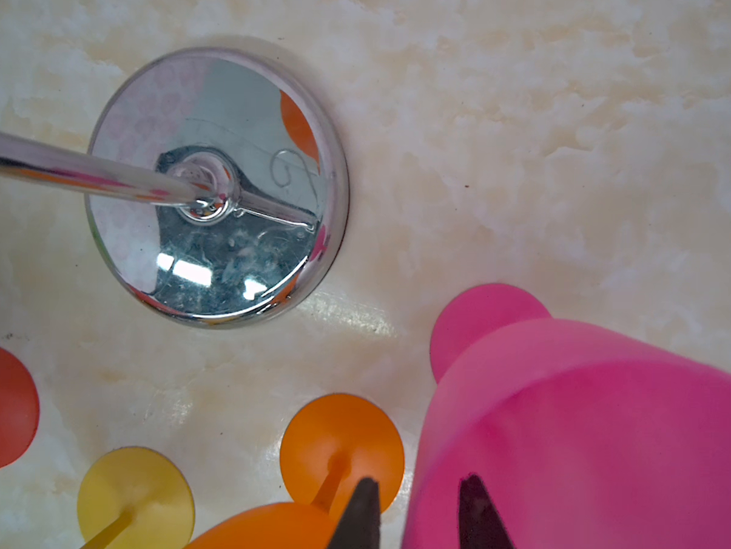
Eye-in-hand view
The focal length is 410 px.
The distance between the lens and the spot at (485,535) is 7.2 centimetres.
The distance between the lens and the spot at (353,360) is 24.4 centimetres.
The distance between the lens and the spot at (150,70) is 23.4 centimetres.
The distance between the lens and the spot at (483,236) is 22.7 centimetres.
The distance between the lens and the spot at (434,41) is 22.6 centimetres.
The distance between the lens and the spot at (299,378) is 25.1 centimetres.
